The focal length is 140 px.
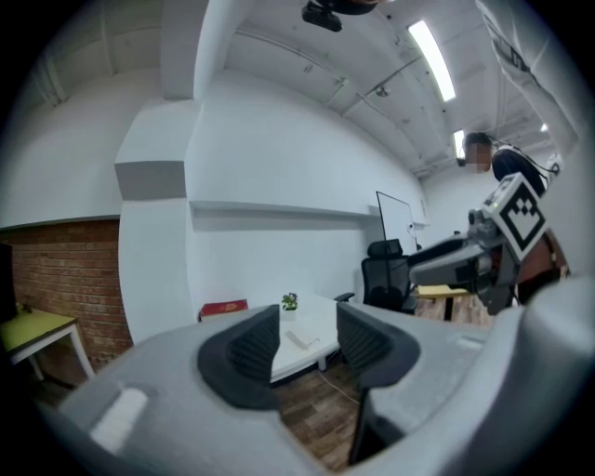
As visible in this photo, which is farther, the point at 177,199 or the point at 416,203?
the point at 416,203

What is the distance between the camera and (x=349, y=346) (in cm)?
7.2

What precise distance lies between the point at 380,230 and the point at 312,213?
113.1cm

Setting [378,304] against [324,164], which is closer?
[378,304]

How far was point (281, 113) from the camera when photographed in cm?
104.1

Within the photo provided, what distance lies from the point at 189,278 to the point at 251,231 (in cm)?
48.3

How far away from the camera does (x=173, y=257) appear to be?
53.3 centimetres

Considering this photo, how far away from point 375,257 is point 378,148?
2.00m

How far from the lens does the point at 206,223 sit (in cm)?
79.0

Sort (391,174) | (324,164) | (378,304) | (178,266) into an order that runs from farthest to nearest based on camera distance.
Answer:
(391,174)
(324,164)
(378,304)
(178,266)

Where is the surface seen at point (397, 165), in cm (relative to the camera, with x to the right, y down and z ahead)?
(196.7, -147.7, 236.2)

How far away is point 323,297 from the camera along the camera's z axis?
104.3 centimetres

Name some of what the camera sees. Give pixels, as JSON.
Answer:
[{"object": "glasses case", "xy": [300, 339]}]

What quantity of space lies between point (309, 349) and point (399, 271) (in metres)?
1.00

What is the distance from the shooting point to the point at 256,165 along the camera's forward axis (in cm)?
85.3

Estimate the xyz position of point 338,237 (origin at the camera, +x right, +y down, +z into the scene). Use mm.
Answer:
(362, 7, 1331)

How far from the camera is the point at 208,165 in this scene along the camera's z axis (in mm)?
696

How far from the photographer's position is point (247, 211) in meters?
0.94
